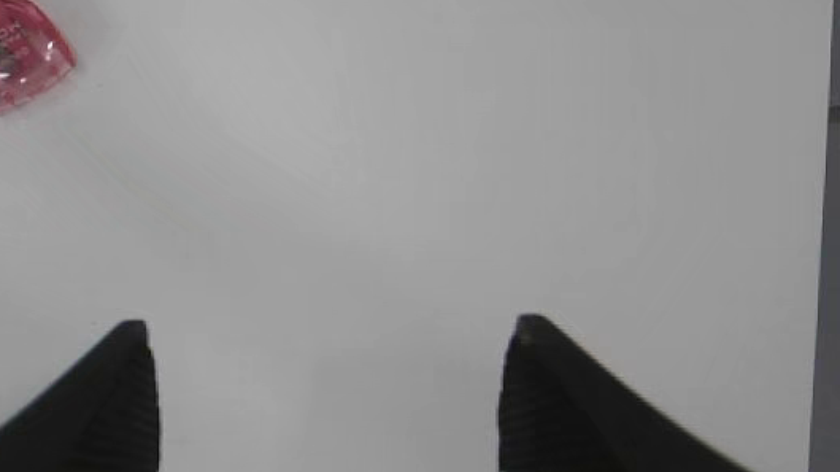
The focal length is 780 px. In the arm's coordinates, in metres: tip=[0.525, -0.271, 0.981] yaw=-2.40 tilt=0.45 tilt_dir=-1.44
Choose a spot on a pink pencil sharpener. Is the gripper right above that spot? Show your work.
Pink pencil sharpener: pixel (8, 54)
Going straight down, the gripper lands at: (185, 210)
Error right in the image ≈ -0.061 m
Error up in the image ≈ 0.059 m
Image right, in the arm's axes = (cos(yaw), sin(yaw)) = (cos(-2.40), sin(-2.40)) = (-0.737, -0.675)
Image up, in the arm's axes = (-sin(yaw), cos(yaw)) = (0.675, -0.737)
Move = error right × image right + error up × image up = -0.061 × (-0.737, -0.675) + 0.059 × (0.675, -0.737) = (0.085, -0.002) m
Target = tip + move = (0.525, -0.271) + (0.085, -0.002) = (0.610, -0.273) m
Distance to move = √(0.085² + (-0.002)²) = 0.085 m
Lined up (within 0.02 m)? 0.085 ≥ 0.02, so no
